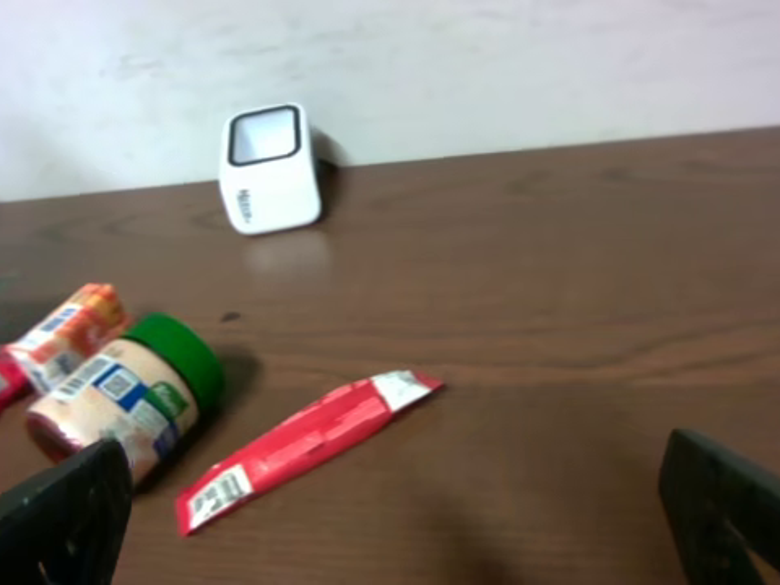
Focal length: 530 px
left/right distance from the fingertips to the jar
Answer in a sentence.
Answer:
The horizontal offset in the image from the tool tip to the jar is 5.0 in left.
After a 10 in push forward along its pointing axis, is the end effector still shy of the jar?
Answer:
Nope
